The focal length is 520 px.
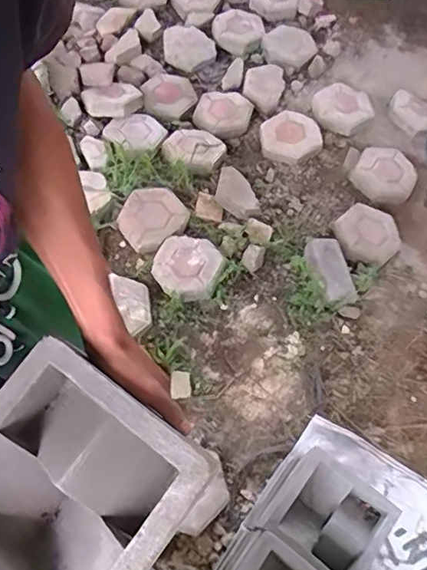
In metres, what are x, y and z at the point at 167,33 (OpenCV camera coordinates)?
(-0.180, -0.979, 2.009)

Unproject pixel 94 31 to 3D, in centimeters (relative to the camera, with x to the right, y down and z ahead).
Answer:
(-44.5, -94.7, 191.0)

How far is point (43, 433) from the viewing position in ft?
1.676

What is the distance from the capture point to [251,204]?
5.448ft

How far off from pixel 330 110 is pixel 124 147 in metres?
0.745

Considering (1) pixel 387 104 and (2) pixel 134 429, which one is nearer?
(2) pixel 134 429

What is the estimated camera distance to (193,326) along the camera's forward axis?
1.471 m

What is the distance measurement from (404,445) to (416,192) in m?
0.883

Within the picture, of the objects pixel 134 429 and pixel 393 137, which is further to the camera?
pixel 393 137

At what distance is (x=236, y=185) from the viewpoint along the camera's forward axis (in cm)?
167.7

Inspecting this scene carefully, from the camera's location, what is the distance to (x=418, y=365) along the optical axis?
4.893ft

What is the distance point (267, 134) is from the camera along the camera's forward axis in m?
1.791

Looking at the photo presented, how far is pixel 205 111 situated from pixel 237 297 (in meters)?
0.757

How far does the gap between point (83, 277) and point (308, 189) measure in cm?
141.4

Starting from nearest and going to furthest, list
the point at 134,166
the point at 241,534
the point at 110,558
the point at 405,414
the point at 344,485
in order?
the point at 110,558 → the point at 344,485 → the point at 241,534 → the point at 405,414 → the point at 134,166

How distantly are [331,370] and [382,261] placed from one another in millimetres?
389

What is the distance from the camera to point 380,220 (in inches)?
66.52

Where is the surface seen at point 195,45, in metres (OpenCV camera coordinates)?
(-0.073, -0.925, 2.006)

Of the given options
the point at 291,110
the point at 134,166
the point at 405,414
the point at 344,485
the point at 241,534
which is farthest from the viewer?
the point at 291,110

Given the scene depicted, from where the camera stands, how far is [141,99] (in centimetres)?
180.1

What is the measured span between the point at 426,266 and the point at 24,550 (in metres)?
1.541

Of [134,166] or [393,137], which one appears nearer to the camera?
[134,166]

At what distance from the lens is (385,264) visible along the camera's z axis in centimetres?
168.1
